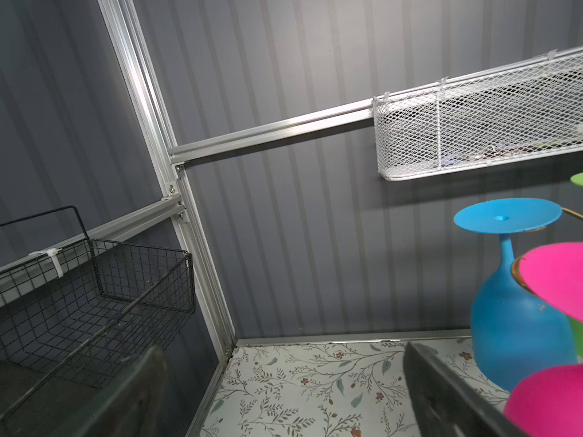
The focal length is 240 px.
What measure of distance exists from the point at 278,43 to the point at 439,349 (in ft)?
2.08

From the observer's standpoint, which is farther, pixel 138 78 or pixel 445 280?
pixel 445 280

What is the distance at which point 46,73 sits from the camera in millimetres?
328

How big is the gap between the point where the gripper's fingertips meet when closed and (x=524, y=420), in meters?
0.18

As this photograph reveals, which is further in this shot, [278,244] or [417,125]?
[278,244]

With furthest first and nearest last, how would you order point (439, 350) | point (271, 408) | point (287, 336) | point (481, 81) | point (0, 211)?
point (287, 336) → point (439, 350) → point (271, 408) → point (481, 81) → point (0, 211)

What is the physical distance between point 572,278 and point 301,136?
1.369 ft

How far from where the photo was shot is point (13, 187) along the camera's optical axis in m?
0.28

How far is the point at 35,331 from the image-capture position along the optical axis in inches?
10.65

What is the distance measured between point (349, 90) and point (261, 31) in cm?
18.7

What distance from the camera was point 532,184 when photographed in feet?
1.48

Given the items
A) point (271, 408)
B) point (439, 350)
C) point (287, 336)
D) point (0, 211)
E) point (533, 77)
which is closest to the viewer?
point (0, 211)

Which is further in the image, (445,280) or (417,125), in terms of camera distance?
(445,280)

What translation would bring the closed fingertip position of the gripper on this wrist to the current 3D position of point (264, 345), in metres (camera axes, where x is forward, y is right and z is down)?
(0.516, -0.064, 0.245)

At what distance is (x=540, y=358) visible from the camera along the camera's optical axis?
0.23 meters

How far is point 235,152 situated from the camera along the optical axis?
0.52m

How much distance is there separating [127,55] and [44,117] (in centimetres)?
21.4

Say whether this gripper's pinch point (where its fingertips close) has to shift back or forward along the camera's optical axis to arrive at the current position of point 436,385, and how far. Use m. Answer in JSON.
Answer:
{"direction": "back", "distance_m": 0.017}

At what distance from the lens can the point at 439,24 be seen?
1.313 feet

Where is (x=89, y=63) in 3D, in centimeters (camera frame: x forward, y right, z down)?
(39.3, -33.3, -23.9)

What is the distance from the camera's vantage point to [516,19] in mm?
384

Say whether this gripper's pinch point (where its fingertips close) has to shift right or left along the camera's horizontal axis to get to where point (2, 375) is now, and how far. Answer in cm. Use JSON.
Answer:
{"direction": "left", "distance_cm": 25.5}

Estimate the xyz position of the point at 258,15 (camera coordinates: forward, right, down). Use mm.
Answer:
(436, -59, -339)

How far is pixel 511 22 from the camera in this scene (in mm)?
386

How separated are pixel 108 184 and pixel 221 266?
0.30m

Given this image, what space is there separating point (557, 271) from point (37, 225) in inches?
19.24

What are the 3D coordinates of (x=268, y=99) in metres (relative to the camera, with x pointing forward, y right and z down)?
(0.477, -0.046, -0.216)
